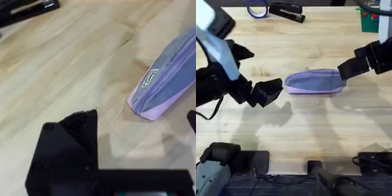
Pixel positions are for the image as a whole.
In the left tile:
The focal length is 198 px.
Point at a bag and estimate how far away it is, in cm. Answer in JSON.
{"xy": [176, 68], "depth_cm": 31.6}
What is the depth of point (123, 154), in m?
0.374
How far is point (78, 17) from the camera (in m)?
0.498
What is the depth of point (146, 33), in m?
0.458
